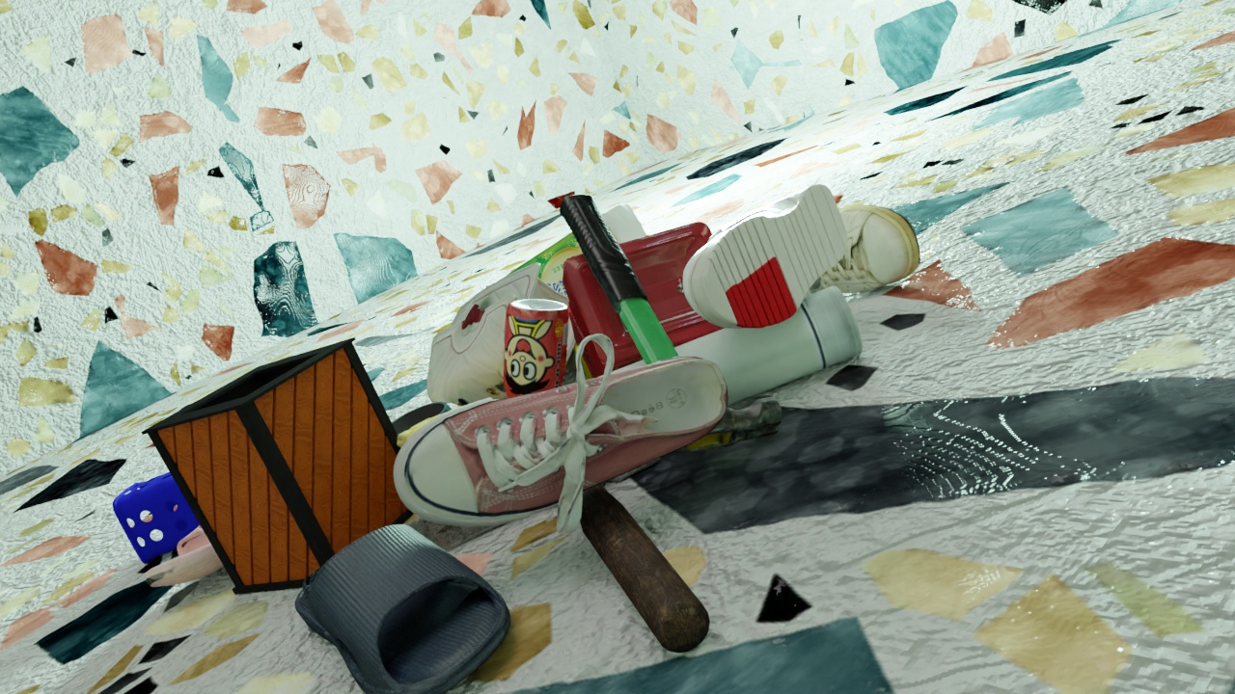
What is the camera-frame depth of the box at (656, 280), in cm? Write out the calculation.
Edges: (562, 276), (711, 235)
Real size parallel to the image plane ≈ 15.3 cm
Apparent size = √((711 − 562)² + (276 − 235)²) = 155 px
Focal length ≈ 890 px
Distance = focal length × real size / apparent size = 890 × 15.3 / 155 = 87.9 cm
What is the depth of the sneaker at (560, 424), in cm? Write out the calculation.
Edges: (421, 516), (714, 362)
Real size parallel to the image plane ≈ 22.2 cm
Apparent size = √((714 − 421)² + (516 − 362)²) = 331 px
Distance = focal length × real size / apparent size = 890 × 22.2 / 331 = 59.7 cm
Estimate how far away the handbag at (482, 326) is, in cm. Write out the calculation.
Edges: (536, 264), (444, 402)
Real size parallel to the image plane ≈ 19.2 cm
Apparent size = √((536 − 444)² + (402 − 264)²) = 166 px
Distance = focal length × real size / apparent size = 890 × 19.2 / 166 = 102.9 cm
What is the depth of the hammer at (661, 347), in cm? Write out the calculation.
Edges: (553, 201), (764, 435)
Real size parallel to the image plane ≈ 27.2 cm
Apparent size = √((764 − 553)² + (435 − 201)²) = 315 px
Distance = focal length × real size / apparent size = 890 × 27.2 / 315 = 76.9 cm
